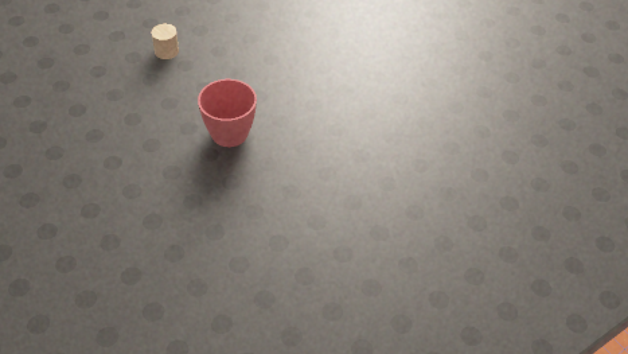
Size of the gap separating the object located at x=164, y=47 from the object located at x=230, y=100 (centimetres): 9.6
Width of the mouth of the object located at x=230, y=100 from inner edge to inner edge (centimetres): 4.9
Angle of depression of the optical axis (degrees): 51
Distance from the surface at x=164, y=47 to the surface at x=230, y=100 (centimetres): 10.7
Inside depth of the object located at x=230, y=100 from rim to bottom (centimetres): 4.2
